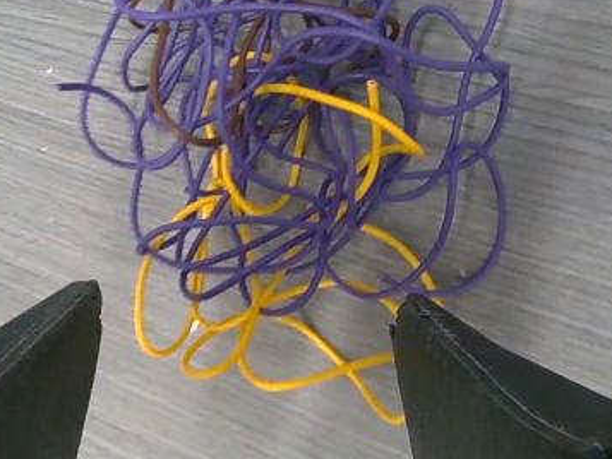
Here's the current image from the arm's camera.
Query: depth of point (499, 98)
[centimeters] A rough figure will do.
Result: approx. 17 centimeters
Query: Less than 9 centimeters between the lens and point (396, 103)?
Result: no
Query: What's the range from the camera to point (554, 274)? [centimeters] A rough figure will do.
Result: approx. 17 centimeters
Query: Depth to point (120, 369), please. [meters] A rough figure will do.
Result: approx. 0.21 meters
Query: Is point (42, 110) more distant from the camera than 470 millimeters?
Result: no
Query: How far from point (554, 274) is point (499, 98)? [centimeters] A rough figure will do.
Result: approx. 5 centimeters
